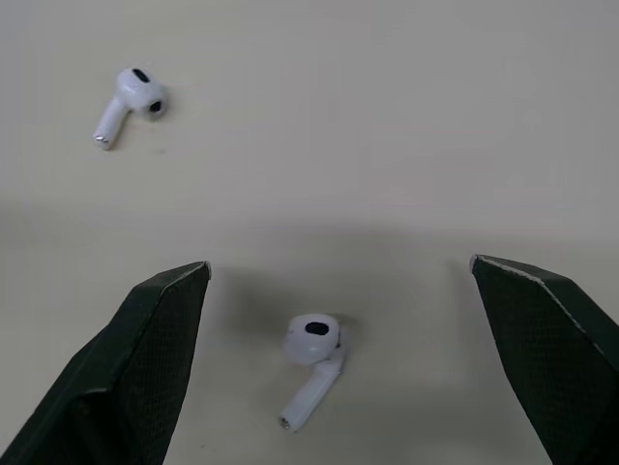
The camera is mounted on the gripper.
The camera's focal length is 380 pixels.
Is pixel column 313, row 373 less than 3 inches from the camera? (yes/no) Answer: no
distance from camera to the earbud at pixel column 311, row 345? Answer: 4.1 inches
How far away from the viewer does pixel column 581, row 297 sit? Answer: 2.7 inches
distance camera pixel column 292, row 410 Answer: 4.0 inches
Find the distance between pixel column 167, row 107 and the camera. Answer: 5.3 inches
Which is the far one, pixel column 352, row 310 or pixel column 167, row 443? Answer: pixel column 352, row 310
